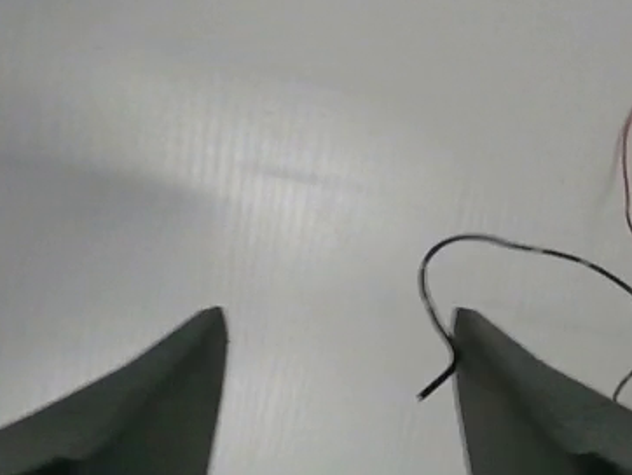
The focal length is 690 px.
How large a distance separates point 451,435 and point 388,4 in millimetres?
191

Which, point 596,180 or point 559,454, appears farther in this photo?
point 596,180

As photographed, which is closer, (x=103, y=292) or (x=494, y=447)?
(x=494, y=447)

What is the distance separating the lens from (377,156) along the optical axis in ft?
0.887

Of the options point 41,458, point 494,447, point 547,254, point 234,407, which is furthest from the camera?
point 547,254

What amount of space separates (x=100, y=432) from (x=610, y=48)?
29.5 cm

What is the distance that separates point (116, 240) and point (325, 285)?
0.271 ft

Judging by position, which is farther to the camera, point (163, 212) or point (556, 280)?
point (556, 280)

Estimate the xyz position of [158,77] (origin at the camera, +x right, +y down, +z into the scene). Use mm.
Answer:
(-56, -55, 235)

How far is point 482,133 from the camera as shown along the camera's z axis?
0.287 metres

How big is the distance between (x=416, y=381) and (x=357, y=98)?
0.125 meters

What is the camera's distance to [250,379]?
0.877ft

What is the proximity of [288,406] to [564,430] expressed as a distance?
20.6 cm

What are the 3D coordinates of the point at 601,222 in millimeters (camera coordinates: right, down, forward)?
(135, -7, 320)

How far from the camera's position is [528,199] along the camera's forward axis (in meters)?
0.301

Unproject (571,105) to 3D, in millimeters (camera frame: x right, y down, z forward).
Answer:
(114, -59, 302)

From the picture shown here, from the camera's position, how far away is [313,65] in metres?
0.255

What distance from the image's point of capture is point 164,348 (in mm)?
116

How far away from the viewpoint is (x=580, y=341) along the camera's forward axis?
32.7cm

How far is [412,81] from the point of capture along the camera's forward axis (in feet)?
0.888

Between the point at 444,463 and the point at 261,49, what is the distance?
201 millimetres

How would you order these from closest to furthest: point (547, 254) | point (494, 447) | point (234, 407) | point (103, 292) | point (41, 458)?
1. point (41, 458)
2. point (494, 447)
3. point (103, 292)
4. point (234, 407)
5. point (547, 254)

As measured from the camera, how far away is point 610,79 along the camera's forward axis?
0.307 m
